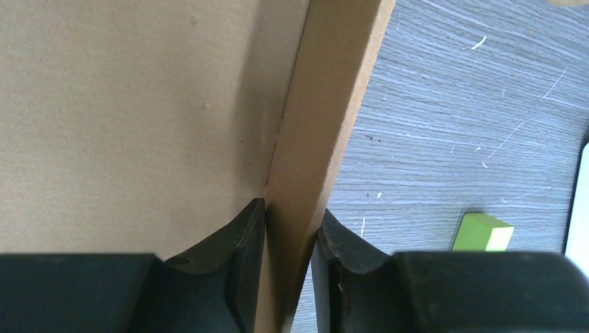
Prompt: Which is the far one, the small green block at 483,232 or the surface at 217,269?
(A) the small green block at 483,232
(B) the surface at 217,269
Response: A

Prompt: What's the distance from my viewpoint to the surface at 37,107?
(A) 0.072 m
(B) 0.046 m
(C) 0.112 m
Response: C

Prompt: At what distance from the camera does the surface at 495,130 appear?
(A) 0.400 m
(B) 0.216 m
(C) 0.740 m
Response: B

